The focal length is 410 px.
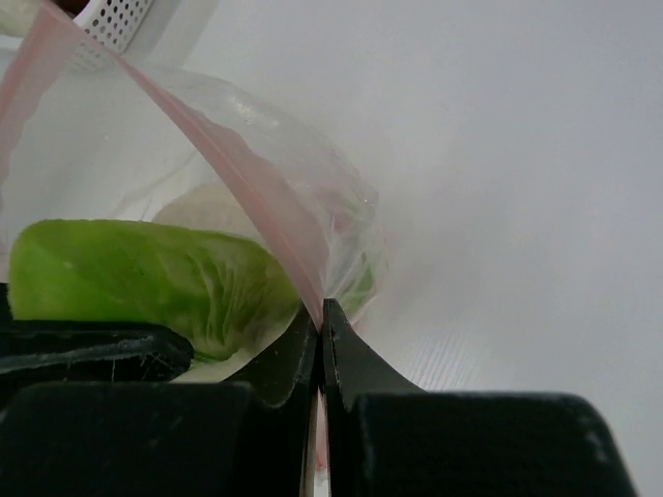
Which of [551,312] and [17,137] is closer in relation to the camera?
[551,312]

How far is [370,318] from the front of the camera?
1.287 ft

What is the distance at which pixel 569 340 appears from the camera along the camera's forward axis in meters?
0.384

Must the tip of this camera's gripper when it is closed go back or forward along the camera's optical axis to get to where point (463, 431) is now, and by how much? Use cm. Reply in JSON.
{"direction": "back", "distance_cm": 11.7}

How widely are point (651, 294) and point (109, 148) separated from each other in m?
0.561

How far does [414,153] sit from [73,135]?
358 mm

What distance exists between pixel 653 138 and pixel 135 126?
0.531m

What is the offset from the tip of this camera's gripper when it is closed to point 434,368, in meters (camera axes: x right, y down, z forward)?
(0.102, 0.090, 0.236)

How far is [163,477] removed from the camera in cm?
2.9

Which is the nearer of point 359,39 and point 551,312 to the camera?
point 551,312

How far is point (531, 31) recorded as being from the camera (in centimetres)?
42.1

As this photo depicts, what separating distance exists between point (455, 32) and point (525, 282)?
0.269 metres

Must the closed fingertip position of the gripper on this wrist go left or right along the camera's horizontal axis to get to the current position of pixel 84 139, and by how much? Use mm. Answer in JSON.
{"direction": "left", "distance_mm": 256}

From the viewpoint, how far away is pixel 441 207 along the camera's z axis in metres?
0.403

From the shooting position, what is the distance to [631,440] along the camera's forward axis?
0.372 m

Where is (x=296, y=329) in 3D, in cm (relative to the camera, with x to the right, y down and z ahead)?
(-0.9, 2.1, 11.1)

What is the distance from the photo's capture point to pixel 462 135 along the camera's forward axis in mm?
410

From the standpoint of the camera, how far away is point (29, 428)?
0.104 ft

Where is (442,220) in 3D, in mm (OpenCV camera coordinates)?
(110, -32, 401)

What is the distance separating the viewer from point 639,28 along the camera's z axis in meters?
0.418

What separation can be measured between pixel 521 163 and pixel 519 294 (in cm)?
13.2

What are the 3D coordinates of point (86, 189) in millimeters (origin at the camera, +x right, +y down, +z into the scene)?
(-253, -64, 416)

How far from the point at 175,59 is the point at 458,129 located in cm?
30.7

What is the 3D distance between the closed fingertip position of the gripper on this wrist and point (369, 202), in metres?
0.268

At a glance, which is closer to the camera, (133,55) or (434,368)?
(434,368)
